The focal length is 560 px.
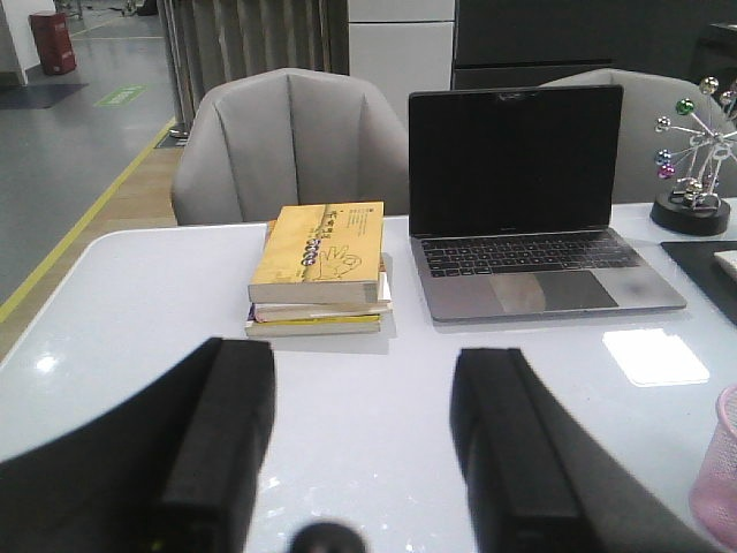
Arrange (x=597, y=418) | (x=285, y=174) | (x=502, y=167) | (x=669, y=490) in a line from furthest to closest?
(x=285, y=174)
(x=502, y=167)
(x=597, y=418)
(x=669, y=490)

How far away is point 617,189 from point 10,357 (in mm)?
1031

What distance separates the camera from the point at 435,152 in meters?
0.79

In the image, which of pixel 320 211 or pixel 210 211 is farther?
pixel 210 211

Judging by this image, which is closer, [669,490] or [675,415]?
[669,490]

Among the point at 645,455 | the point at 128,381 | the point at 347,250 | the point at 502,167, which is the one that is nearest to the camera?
the point at 645,455

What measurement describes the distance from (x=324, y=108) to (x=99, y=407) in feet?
2.46

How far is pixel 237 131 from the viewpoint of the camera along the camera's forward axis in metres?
1.11

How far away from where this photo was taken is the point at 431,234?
2.727 ft

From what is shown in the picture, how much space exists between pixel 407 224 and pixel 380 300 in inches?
10.75

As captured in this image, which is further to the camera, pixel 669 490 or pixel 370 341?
pixel 370 341

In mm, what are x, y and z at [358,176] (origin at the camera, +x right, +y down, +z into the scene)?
(-22, -153, 1161)

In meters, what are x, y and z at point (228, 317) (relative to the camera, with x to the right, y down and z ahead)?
(-0.169, 0.080, 0.681)

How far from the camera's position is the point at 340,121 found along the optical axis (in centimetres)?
113.8

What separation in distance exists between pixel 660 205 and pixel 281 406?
65.9cm

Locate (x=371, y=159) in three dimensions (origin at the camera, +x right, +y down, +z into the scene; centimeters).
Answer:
(0.4, -18.2, 112.6)

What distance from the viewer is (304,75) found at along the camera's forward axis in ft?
3.78

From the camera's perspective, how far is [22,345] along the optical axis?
0.64 metres

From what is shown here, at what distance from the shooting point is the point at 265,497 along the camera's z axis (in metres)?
0.46

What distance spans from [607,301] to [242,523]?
666 millimetres

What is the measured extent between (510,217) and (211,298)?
17.26 inches

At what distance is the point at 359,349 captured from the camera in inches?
24.47

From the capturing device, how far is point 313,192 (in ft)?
3.91
